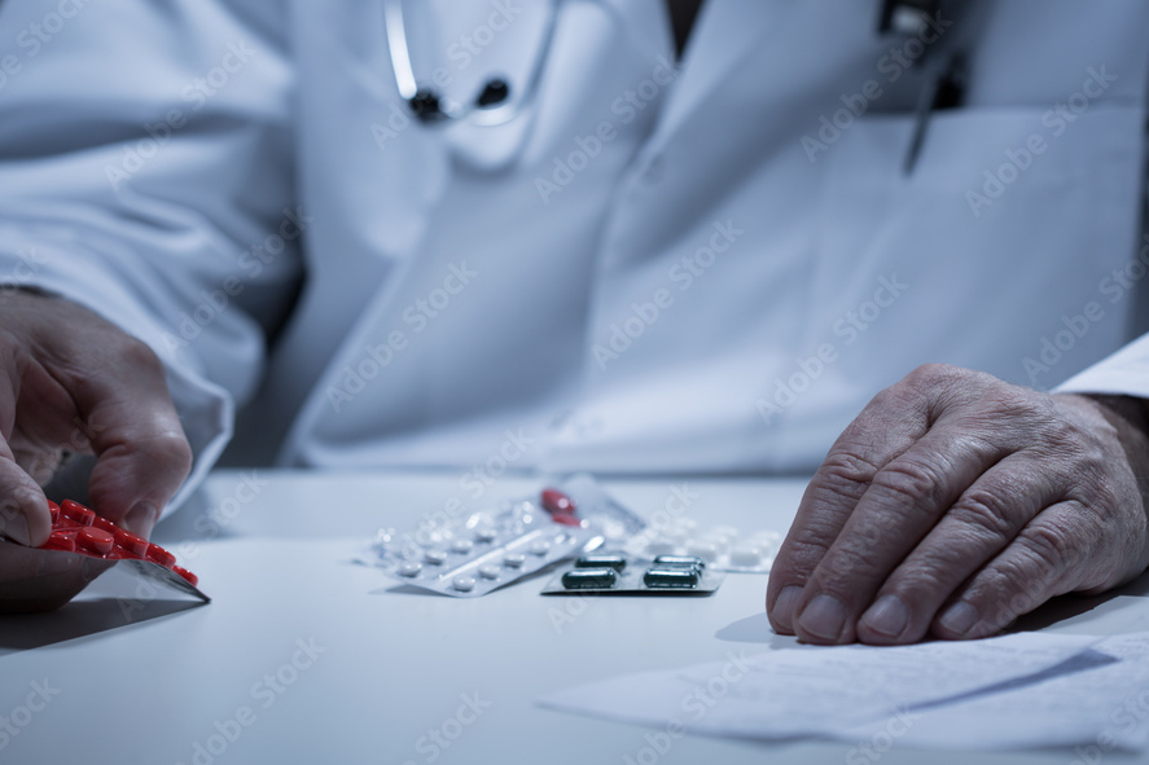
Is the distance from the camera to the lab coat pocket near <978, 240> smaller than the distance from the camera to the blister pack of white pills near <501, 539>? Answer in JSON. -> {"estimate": false}
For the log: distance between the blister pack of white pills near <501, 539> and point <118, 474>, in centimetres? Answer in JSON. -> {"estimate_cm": 12.4}
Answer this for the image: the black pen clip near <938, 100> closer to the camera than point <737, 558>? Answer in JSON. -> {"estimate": false}
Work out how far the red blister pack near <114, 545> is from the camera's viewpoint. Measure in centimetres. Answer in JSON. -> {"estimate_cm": 39.5}
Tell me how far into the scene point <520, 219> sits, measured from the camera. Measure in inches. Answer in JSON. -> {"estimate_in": 24.5}
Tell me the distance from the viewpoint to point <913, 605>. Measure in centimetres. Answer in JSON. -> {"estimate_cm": 36.6}
